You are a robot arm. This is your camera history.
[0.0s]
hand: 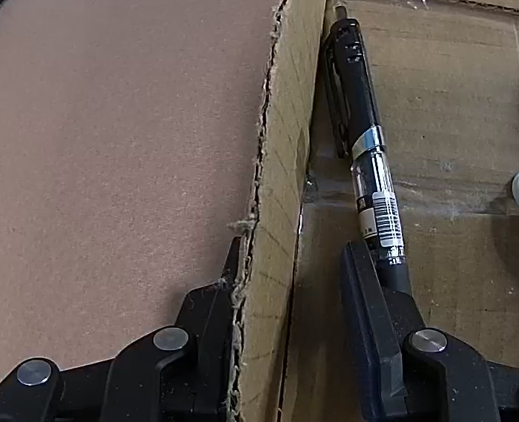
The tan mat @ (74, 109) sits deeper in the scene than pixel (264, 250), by 0.075 m.
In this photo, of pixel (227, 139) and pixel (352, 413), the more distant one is pixel (227, 139).
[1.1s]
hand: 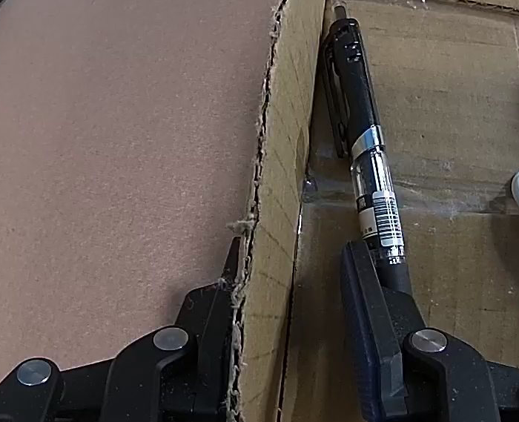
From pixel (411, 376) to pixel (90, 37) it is 0.173 m.
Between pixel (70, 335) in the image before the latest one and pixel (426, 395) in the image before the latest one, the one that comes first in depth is pixel (426, 395) in the image before the latest one.
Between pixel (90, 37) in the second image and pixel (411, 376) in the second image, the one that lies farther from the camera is pixel (90, 37) in the second image.
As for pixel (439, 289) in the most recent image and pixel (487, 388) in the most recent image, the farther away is pixel (439, 289) in the most recent image.
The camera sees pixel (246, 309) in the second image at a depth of 0.082 m.
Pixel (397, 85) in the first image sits 0.149 m from the camera.
